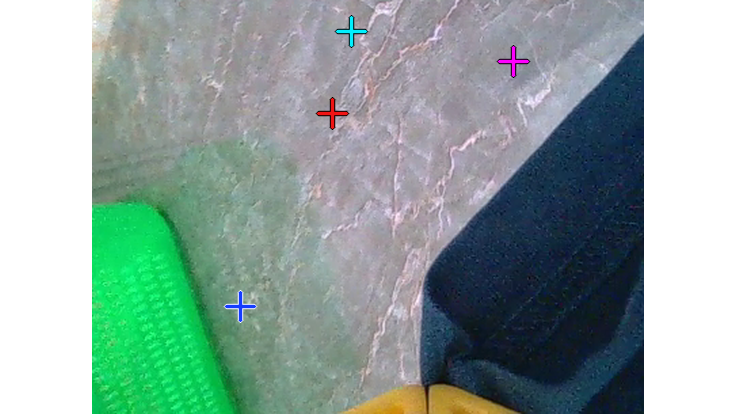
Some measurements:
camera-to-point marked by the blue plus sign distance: 377 mm
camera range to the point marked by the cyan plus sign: 207 mm
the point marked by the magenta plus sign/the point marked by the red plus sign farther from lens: the point marked by the red plus sign
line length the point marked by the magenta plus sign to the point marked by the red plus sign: 95 mm
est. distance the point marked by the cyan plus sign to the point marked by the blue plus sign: 232 mm
